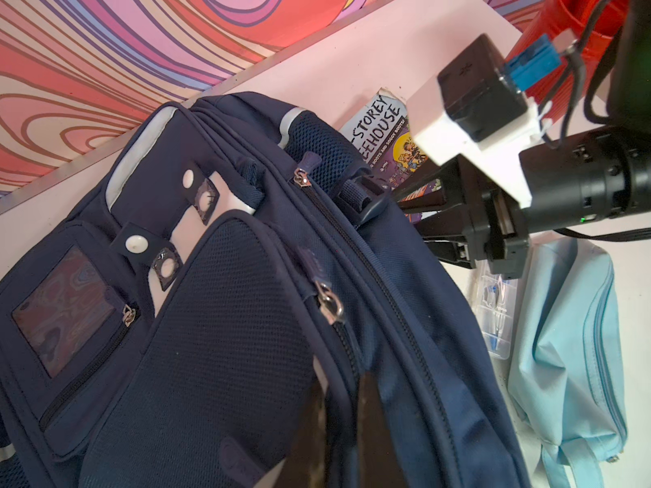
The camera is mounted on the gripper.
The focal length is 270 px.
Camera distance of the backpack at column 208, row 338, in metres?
0.129
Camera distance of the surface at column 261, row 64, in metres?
0.438
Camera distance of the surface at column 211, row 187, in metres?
0.170
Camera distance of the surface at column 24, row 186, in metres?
0.355
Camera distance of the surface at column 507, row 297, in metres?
0.321
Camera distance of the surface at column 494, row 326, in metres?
0.313
